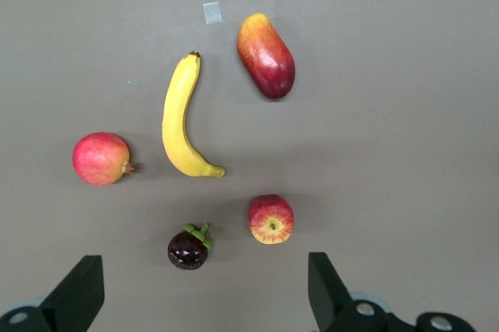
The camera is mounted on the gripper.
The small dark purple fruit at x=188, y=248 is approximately 6 centimeters in width.
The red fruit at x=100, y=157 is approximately 8 centimeters in width.
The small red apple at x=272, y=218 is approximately 6 centimeters in width.
